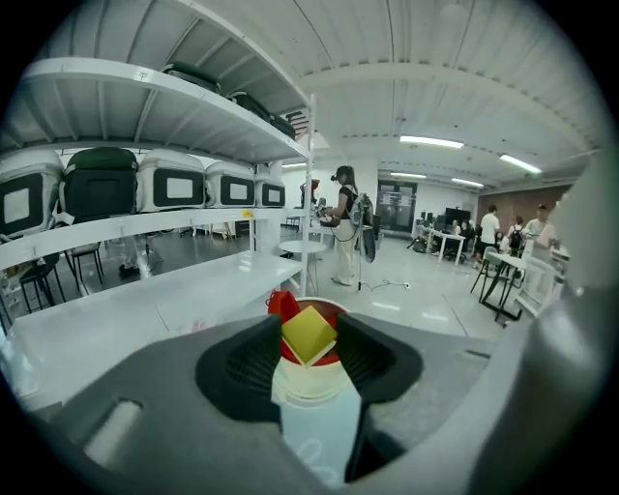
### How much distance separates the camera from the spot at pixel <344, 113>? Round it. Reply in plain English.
Close to 7 ft.

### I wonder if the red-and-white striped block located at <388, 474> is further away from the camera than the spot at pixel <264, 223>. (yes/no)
I can't find the red-and-white striped block in this picture.

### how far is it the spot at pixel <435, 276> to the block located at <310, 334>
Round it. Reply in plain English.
Roughly 11 ft.

